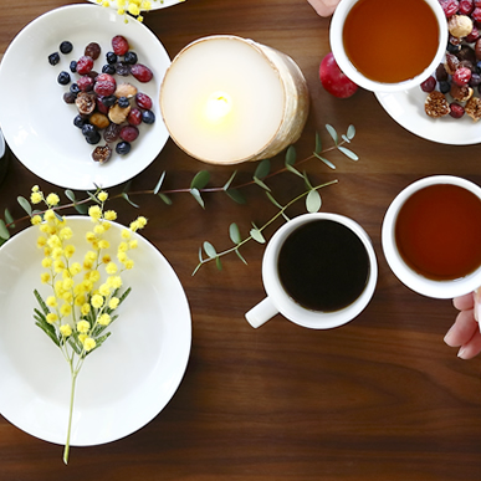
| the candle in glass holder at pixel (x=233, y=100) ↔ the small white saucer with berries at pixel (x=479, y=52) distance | 8 inches |
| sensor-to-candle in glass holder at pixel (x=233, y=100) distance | 22 inches |
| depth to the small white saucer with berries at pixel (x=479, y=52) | 24 inches |
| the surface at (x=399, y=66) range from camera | 22 inches |
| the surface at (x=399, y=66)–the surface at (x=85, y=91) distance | 10 inches |
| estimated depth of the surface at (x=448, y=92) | 24 inches |
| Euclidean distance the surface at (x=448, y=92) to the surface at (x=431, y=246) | 5 inches |
